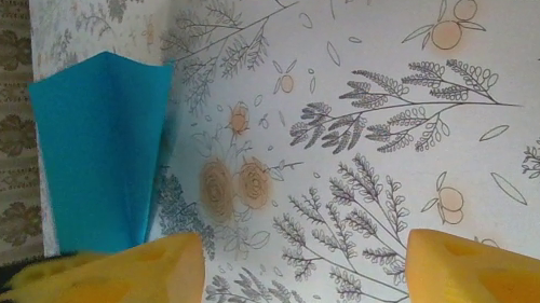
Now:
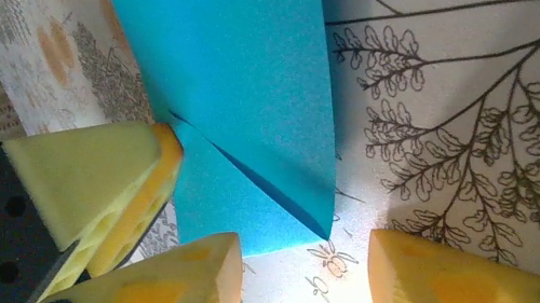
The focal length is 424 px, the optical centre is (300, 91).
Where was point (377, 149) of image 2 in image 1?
out of view
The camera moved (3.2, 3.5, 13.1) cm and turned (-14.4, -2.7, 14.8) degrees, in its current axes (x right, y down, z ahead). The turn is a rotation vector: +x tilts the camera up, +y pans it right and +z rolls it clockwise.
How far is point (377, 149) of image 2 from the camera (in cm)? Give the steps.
Same point in image 1: out of view, so can't triangulate
Estimated depth ≈ 8.3 cm
